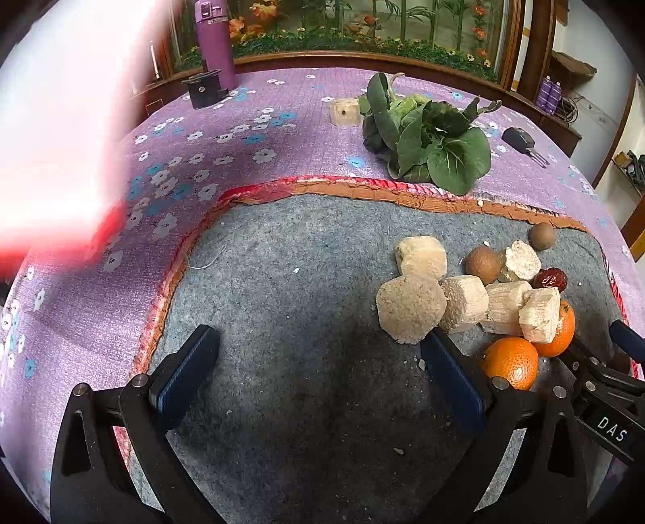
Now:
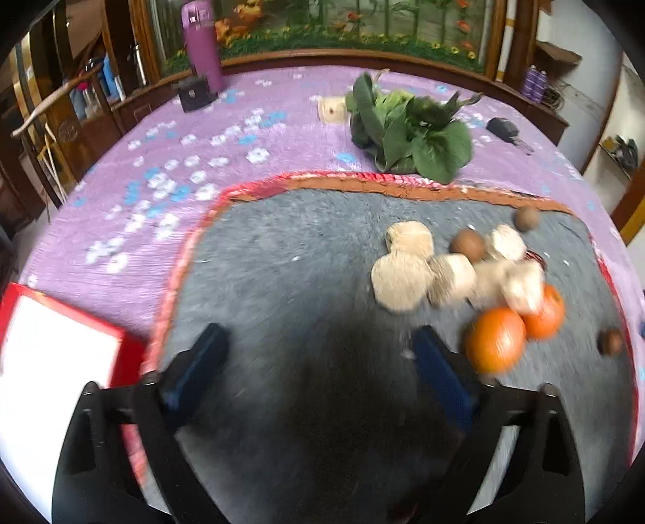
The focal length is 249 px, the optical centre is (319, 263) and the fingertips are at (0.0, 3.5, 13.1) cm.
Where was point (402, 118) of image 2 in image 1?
[417, 123]
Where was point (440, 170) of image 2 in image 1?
[455, 180]
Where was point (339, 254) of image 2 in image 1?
[344, 269]
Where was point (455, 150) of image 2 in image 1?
[472, 160]
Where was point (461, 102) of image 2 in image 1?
[480, 109]
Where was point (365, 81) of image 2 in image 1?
[380, 82]
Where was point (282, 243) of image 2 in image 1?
[283, 252]
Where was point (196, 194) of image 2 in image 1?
[198, 194]
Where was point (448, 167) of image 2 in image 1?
[465, 177]
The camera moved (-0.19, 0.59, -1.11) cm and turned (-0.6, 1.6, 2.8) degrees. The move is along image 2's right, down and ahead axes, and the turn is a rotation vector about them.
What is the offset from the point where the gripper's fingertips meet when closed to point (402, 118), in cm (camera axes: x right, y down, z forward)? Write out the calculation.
Match in image 1: (417, 123)
Lens distortion: too large to triangulate
Depth by eye: about 16.0 cm
Right of the camera: about 6.3 cm
Down from the camera: about -11.1 cm
Offset = (right, down, depth) - fingertips = (6.3, -11.1, 16.0) - (0.0, 3.5, 13.1) = (6.3, -14.6, 2.9) cm
Is that point where the fingertips would close? no
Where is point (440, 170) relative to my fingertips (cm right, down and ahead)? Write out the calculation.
Match in image 1: (455, 180)
Lens distortion: too large to triangulate
Depth by eye: about 17.8 cm
Right of the camera: about 9.9 cm
Down from the camera: about -7.7 cm
Offset = (right, down, depth) - fingertips = (9.9, -7.7, 17.8) - (0.0, 3.5, 13.1) = (9.9, -11.2, 4.7) cm
Is that point where the fingertips would close? no
